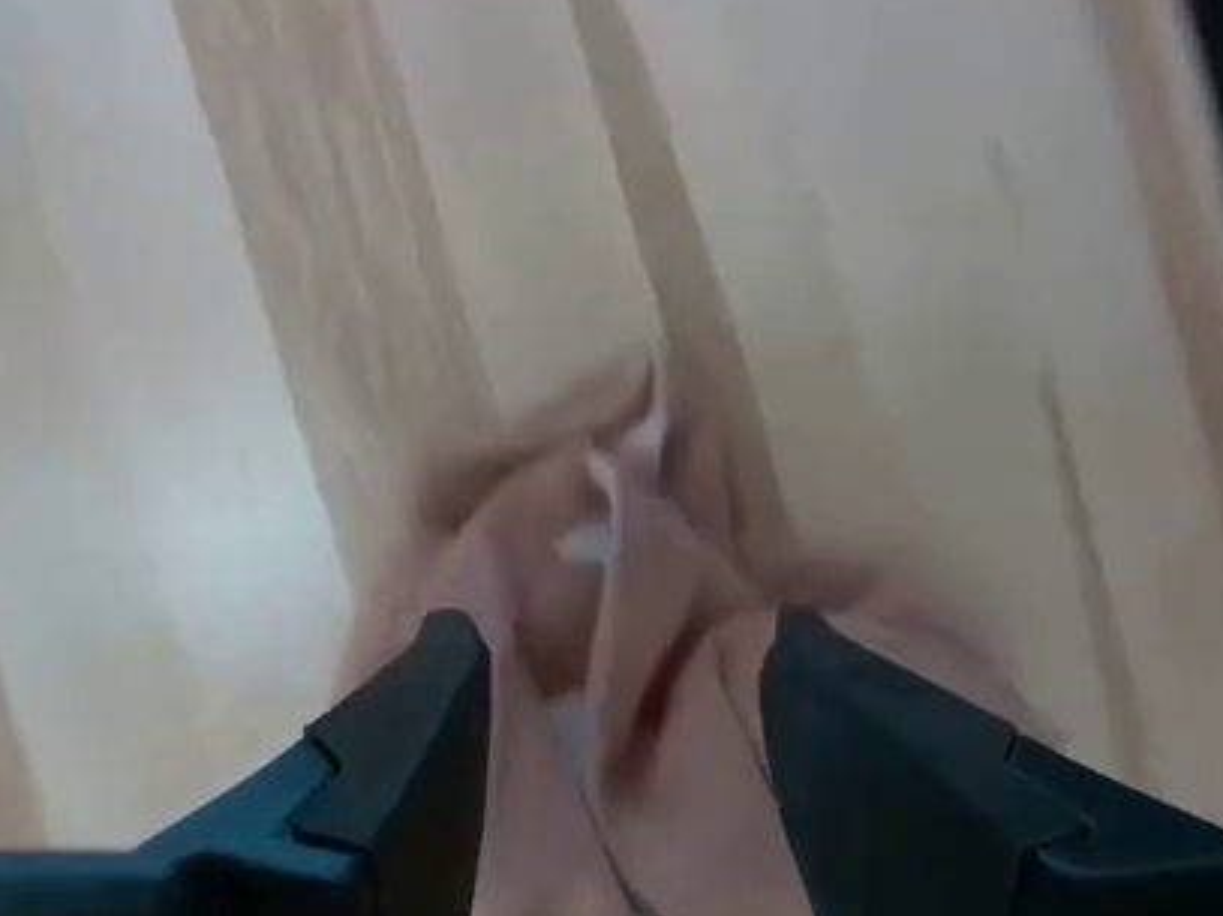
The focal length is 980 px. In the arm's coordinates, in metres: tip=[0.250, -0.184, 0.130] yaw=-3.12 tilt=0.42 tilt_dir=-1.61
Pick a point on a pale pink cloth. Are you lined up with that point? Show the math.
Pale pink cloth: at (587, 542)
Where the gripper would land: (575, 621)
Gap right in the image ≈ 0.002 m
Gap up in the image ≈ 0.015 m
Image right, in the arm's axes = (cos(yaw), sin(yaw)) = (cos(-3.12), sin(-3.12)) = (-1.000, -0.022)
Image up, in the arm's axes = (-sin(yaw), cos(yaw)) = (0.022, -1.000)
Move = gap right × image right + gap up × image up = 0.002 × (-1.000, -0.022) + 0.015 × (0.022, -1.000) = (-0.002, -0.015) m
Target = tip + move = (0.250, -0.184) + (-0.002, -0.015) = (0.248, -0.199) m
Distance to move = √((-0.002)² + (-0.015)²) = 0.015 m
Lined up (within 0.02 m)? 0.015 < 0.02, so yes
